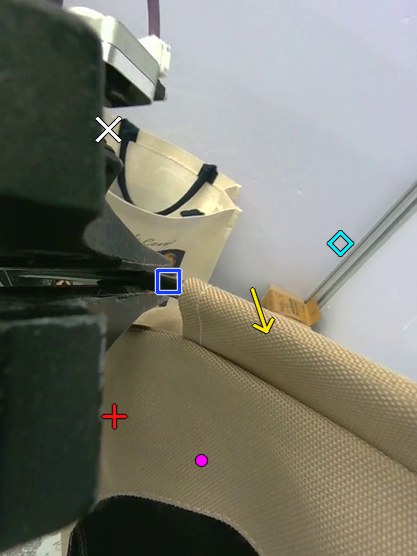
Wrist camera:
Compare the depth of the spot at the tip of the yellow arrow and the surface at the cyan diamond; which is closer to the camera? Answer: spot at the tip of the yellow arrow
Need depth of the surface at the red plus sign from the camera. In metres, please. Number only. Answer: 0.163
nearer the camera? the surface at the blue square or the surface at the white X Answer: surface at the blue square
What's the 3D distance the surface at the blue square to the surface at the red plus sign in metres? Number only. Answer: 0.083
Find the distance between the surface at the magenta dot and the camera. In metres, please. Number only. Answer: 0.138
